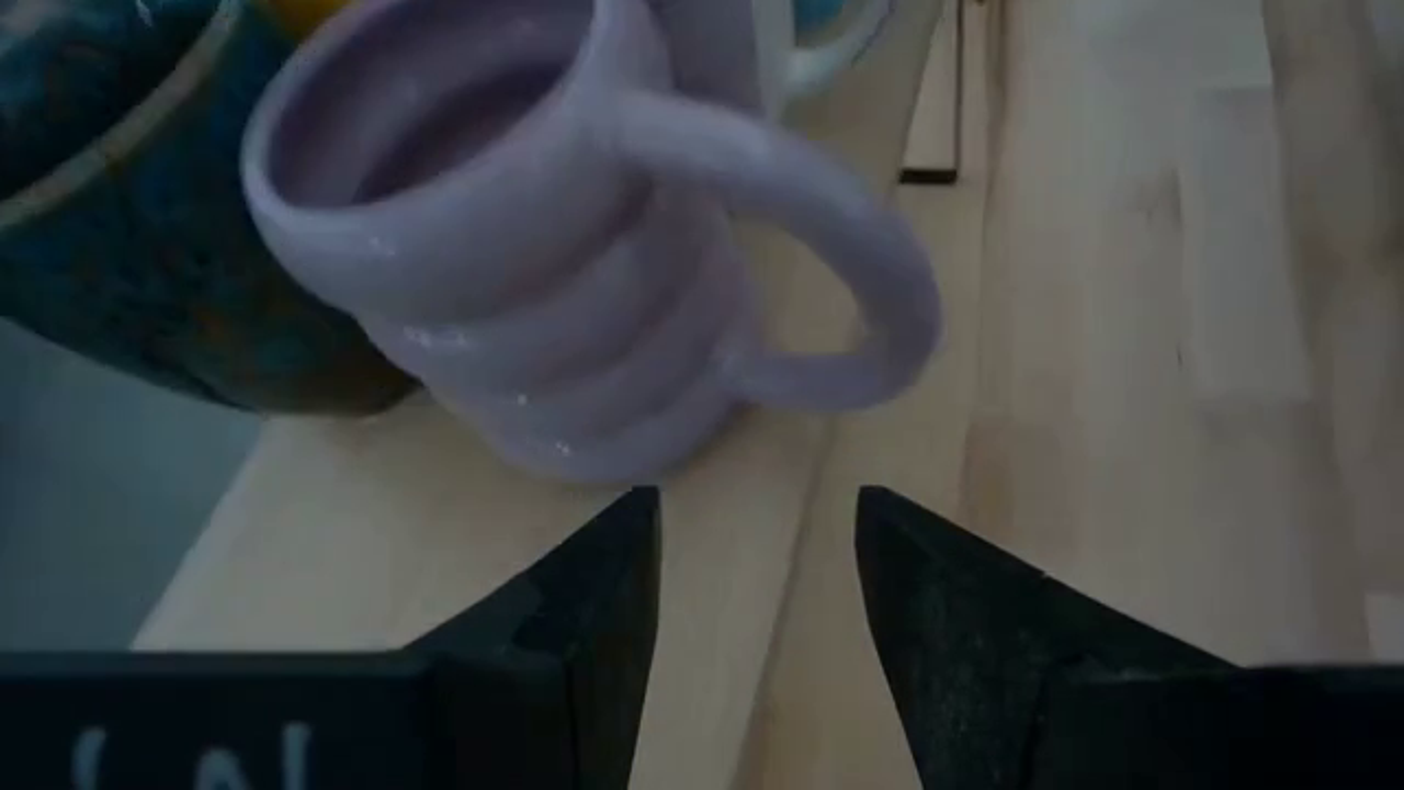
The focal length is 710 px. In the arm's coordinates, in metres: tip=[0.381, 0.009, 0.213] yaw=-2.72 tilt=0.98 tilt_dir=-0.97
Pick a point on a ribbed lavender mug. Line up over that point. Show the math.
Ribbed lavender mug: pixel (549, 242)
Going straight down, the gripper lands at: (879, 745)
Offset right in the image ≈ -0.028 m
Offset up in the image ≈ 0.038 m
Image right, in the arm's axes = (cos(yaw), sin(yaw)) = (cos(-2.72), sin(-2.72)) = (-0.912, -0.409)
Image up, in the arm's axes = (-sin(yaw), cos(yaw)) = (0.409, -0.912)
Move = offset right · image right + offset up · image up = -0.028 · (-0.912, -0.409) + 0.038 · (0.409, -0.912) = (0.041, -0.023) m
Target = tip + move = (0.381, 0.009) + (0.041, -0.023) = (0.422, -0.014) m
Length of the move = √(0.041² + (-0.023)²) = 0.047 m
Lined up before moving (within 0.02 m)? 0.047 ≥ 0.02, so no
